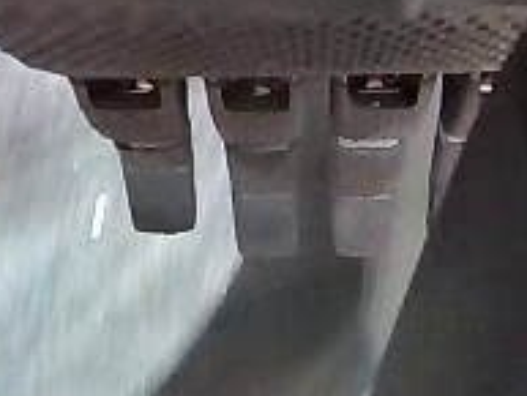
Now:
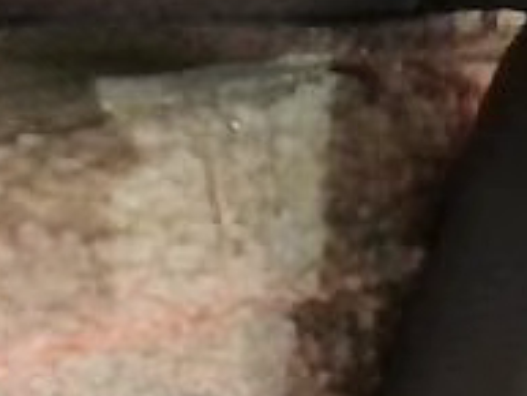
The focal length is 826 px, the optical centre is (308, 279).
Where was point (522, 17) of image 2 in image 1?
on the gripper
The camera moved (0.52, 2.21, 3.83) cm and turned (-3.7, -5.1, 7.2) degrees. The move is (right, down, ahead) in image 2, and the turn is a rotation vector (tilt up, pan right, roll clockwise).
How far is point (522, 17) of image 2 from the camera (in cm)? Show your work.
Match in image 1: it moves with the camera, so can't triangulate
Depth by eye ≈ 7.0 cm
